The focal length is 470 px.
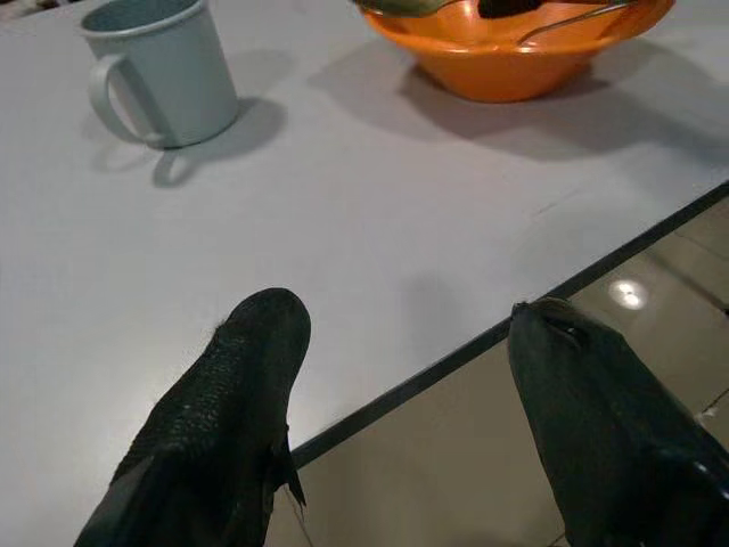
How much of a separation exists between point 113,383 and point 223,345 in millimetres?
167

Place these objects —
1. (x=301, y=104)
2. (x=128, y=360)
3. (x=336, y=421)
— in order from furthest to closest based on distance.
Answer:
(x=301, y=104) → (x=128, y=360) → (x=336, y=421)

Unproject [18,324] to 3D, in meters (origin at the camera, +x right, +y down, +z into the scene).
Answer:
(-0.181, 0.025, 0.239)

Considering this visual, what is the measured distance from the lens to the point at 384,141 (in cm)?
30.2

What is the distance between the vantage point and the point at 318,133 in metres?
0.32

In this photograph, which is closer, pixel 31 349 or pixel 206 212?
pixel 31 349

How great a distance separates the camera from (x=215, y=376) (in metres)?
0.07

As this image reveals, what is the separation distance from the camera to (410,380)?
192 mm

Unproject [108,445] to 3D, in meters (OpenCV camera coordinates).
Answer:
(-0.106, 0.069, 0.189)

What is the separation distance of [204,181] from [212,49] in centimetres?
8.8

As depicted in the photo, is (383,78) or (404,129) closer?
(404,129)

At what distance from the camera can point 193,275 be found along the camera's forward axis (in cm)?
24.4

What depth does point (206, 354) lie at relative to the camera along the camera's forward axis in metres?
0.07

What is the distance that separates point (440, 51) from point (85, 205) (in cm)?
23.9

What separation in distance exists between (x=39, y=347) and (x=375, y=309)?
16.7 centimetres

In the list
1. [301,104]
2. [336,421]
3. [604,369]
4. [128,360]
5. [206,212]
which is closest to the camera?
[604,369]

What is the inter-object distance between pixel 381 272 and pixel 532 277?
2.82 inches

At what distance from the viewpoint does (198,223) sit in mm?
271

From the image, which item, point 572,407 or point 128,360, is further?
point 128,360

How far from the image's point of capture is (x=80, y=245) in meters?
0.27

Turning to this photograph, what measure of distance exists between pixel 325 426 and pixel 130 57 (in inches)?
9.53

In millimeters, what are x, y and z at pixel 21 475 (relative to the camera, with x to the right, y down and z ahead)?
(-139, 80, 185)

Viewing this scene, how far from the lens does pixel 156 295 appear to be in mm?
239
